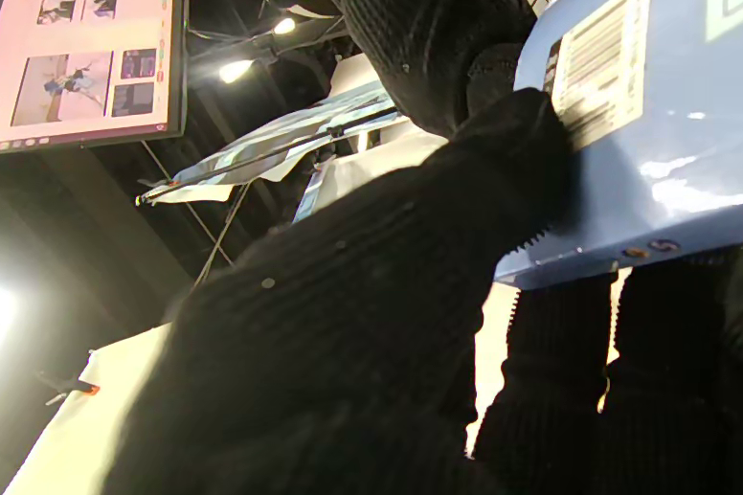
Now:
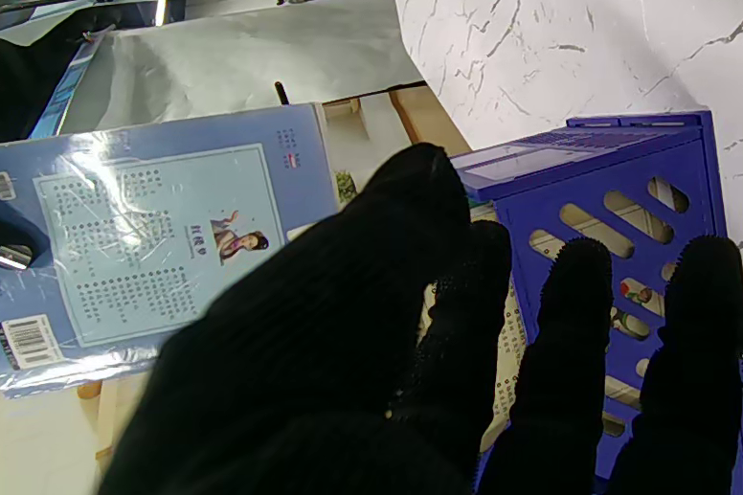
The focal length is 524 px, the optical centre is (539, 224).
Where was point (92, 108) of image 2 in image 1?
hidden
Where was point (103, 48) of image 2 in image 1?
[329, 174]
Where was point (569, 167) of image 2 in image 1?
out of view
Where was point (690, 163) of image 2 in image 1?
out of view
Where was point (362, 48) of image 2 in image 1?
hidden
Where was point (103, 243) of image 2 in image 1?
hidden
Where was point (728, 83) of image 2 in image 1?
out of view
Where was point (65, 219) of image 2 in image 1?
hidden
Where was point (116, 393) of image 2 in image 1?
out of view
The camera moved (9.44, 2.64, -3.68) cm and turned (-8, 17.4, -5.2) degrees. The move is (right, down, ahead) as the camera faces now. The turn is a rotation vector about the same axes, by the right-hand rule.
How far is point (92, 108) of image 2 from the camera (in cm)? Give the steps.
Match in image 1: hidden, so can't triangulate
Depth ≈ 227.8 cm
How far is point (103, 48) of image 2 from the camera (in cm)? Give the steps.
Match in image 1: (329, 174)
Lens distortion: small
Without the rotation = (329, 174) rotated by (8, -17.4, 5.2) degrees = (112, 48)
Parallax in x = 112 − 103 = 9 px, too small to triangulate
Depth ≈ 265.7 cm
